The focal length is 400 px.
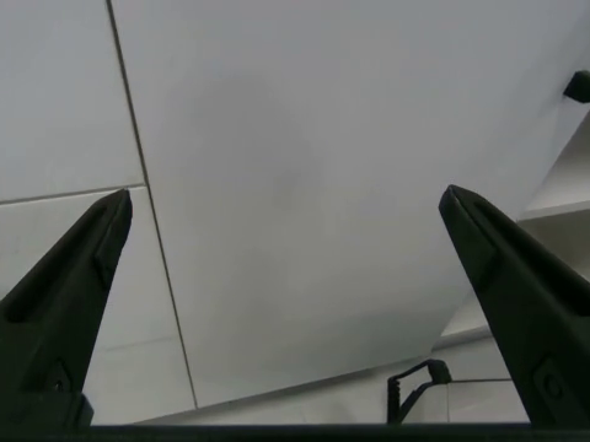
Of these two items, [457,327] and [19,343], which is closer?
[19,343]

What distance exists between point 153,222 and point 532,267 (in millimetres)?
271

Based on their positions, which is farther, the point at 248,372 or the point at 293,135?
the point at 248,372

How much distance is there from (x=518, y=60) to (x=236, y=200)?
0.778 ft

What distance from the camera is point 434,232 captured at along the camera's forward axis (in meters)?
0.44

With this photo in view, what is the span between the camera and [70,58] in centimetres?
21.2

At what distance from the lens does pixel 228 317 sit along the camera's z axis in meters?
0.43

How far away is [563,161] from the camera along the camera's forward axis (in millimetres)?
588

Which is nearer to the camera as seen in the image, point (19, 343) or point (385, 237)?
point (19, 343)

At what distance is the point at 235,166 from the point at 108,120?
0.306 ft

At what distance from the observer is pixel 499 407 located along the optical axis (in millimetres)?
738

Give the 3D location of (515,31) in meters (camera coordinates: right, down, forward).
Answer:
(0.154, -0.133, 0.294)

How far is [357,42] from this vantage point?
261mm

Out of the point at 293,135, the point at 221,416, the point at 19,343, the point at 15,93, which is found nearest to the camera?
the point at 19,343

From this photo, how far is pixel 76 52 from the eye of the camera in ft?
0.69

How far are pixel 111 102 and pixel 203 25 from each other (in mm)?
72

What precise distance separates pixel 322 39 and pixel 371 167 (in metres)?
0.12

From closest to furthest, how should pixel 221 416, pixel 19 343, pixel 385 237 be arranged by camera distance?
pixel 19 343 → pixel 385 237 → pixel 221 416

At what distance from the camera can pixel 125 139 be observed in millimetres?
256

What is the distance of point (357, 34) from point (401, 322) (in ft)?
1.37

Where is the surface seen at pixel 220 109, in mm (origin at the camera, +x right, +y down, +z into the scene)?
(-49, -73, 263)

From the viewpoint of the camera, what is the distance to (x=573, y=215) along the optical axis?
80.5 cm

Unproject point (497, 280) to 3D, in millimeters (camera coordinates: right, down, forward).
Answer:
(51, 15, 105)
